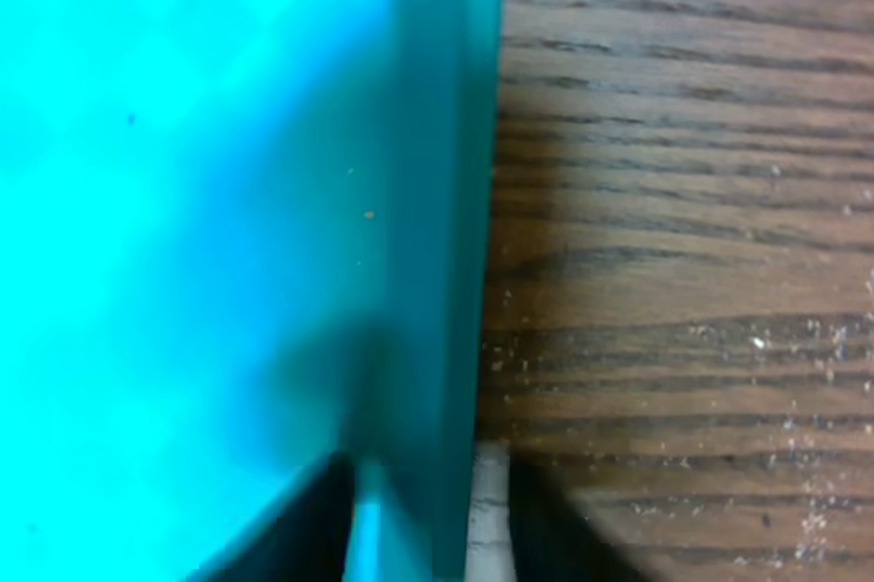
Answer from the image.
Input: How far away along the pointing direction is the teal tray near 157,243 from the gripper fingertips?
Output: about 13 millimetres
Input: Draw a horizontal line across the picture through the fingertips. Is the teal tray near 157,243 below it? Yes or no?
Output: no
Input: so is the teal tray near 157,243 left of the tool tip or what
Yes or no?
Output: yes
